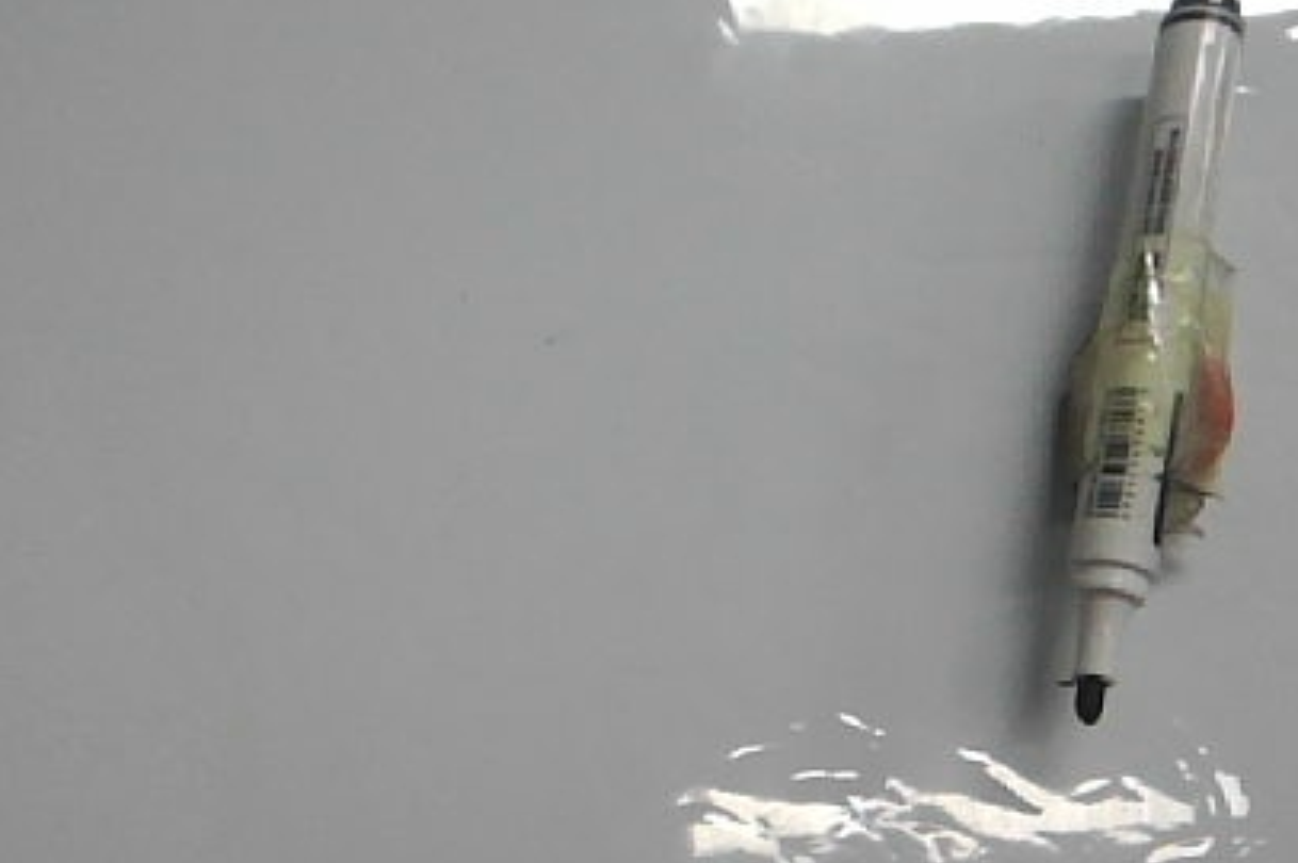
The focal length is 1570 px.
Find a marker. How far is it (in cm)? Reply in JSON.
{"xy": [1152, 404], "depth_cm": 26.9}
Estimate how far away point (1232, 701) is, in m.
0.29
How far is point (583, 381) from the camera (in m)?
0.29
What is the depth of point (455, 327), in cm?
29.1
